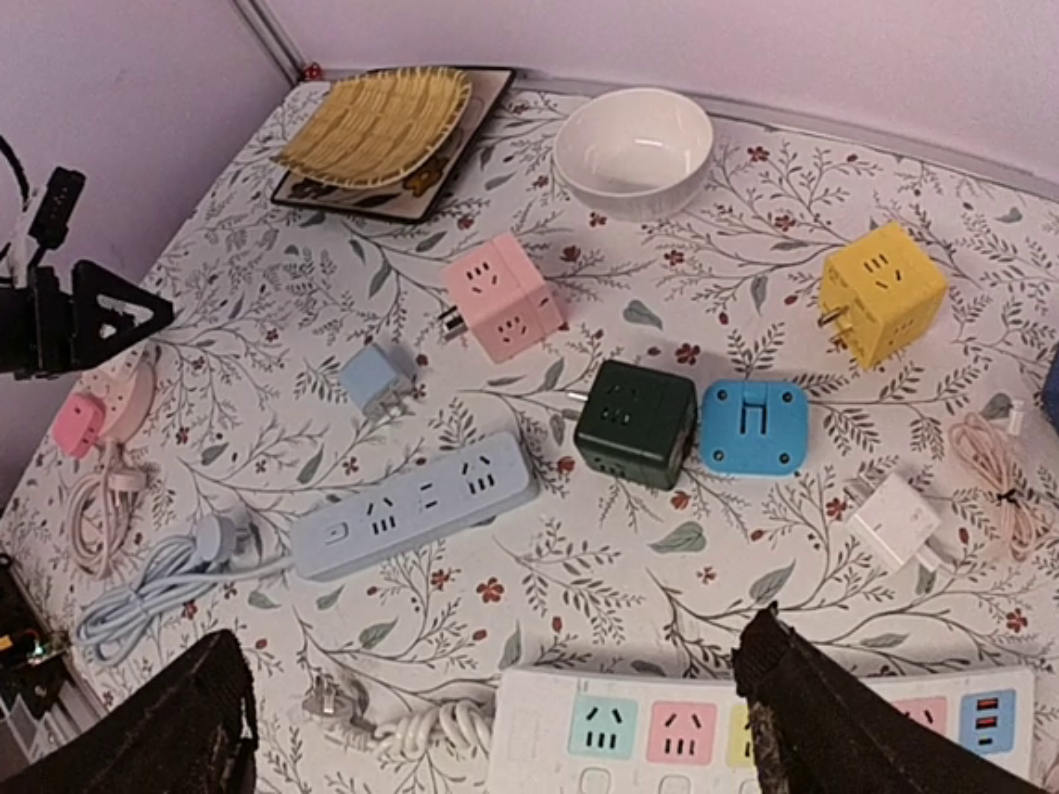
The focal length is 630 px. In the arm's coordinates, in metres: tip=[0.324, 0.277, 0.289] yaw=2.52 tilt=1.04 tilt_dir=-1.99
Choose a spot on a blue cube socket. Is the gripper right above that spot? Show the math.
Blue cube socket: at (752, 422)
Going straight down, the gripper lands at: (649, 685)
Gap right in the picture ≈ 0.076 m
Gap up in the picture ≈ 0.141 m
Picture right, in the arm's axes = (cos(yaw), sin(yaw)) = (cos(2.52), sin(2.52)) = (-0.813, 0.582)
Picture up, in the arm's axes = (-sin(yaw), cos(yaw)) = (-0.582, -0.813)
Move = gap right · picture right + gap up · picture up = 0.076 · (-0.813, 0.582) + 0.141 · (-0.582, -0.813) = (-0.144, -0.070) m
Target = tip + move = (0.324, 0.277) + (-0.144, -0.070) = (0.180, 0.207) m
Distance to move = √((-0.144)² + (-0.070)²) = 0.160 m
Lined up (within 0.02 m)? 0.160 ≥ 0.02, so no
